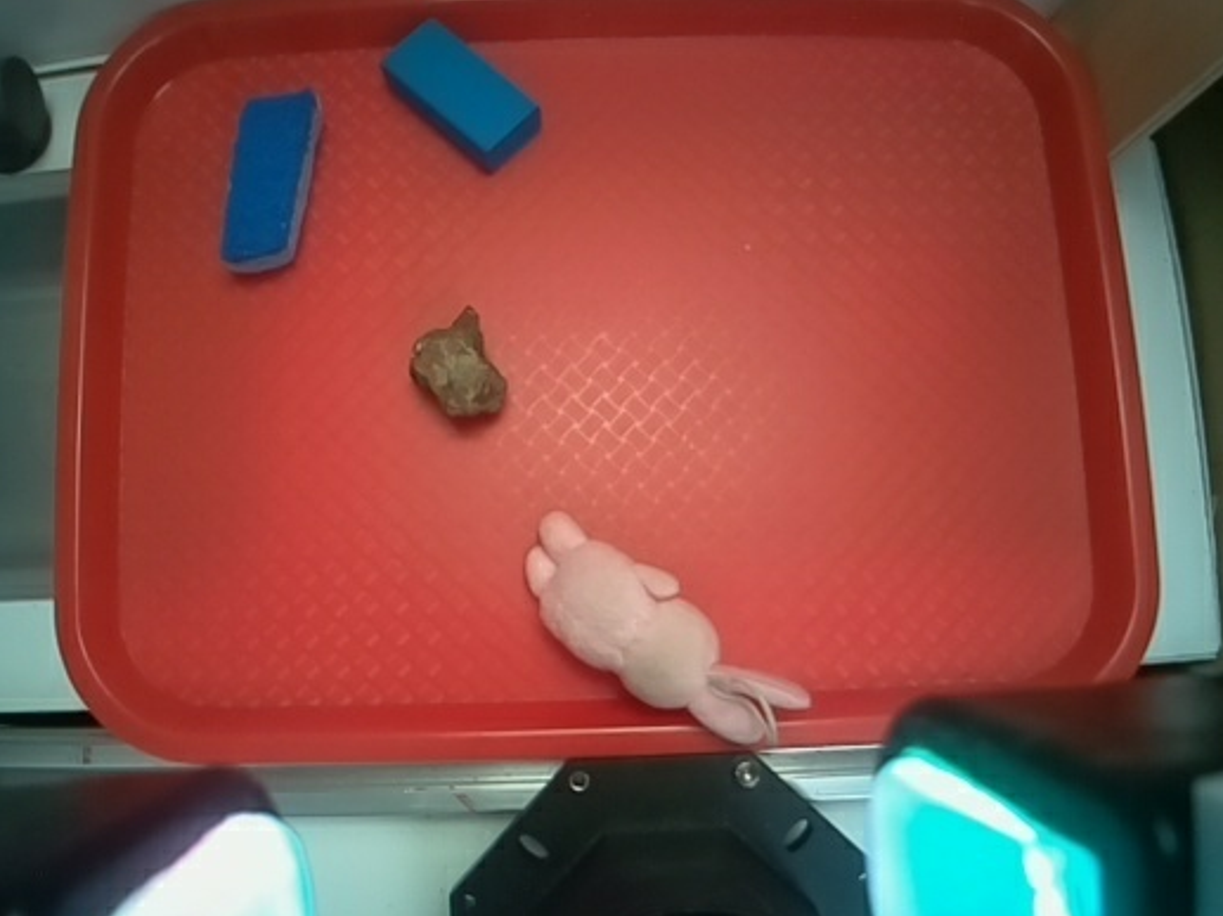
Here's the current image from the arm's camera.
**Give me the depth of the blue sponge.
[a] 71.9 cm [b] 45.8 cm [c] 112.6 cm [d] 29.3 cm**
d

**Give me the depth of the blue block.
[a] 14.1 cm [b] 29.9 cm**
b

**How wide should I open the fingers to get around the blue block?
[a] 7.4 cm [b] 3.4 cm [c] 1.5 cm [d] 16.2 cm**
b

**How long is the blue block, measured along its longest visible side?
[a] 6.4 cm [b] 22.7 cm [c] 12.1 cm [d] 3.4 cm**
a

